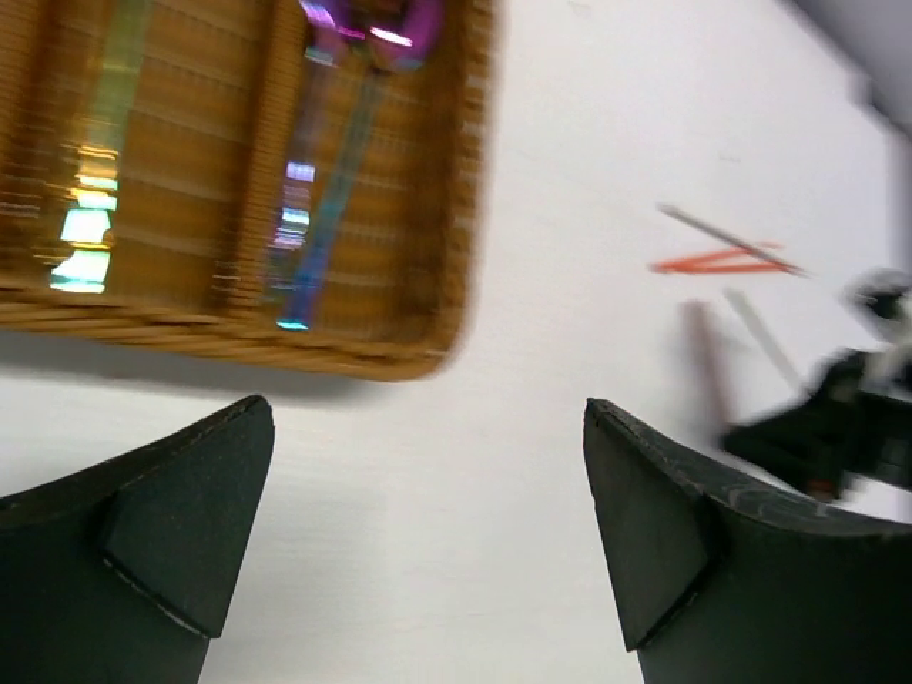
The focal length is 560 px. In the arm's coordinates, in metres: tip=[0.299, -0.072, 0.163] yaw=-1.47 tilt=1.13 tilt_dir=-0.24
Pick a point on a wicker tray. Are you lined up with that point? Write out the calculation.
Wicker tray: at (412, 354)
Spot straight below the gripper: (255, 415)
Offset right in the picture ≈ 0.049 m
Offset up in the picture ≈ 0.027 m
Picture right, in the arm's axes = (cos(yaw), sin(yaw)) = (cos(-1.47), sin(-1.47)) = (0.101, -0.995)
Picture up, in the arm's axes = (-sin(yaw), cos(yaw)) = (0.995, 0.101)
Move = offset right · picture right + offset up · picture up = 0.049 · (0.101, -0.995) + 0.027 · (0.995, 0.101) = (0.032, -0.046) m
New position = tip + move = (0.299, -0.072) + (0.032, -0.046) = (0.331, -0.118) m
Distance to move = √(0.032² + (-0.046)²) = 0.056 m
Lined up (within 0.02 m)? 0.056 ≥ 0.02, so no
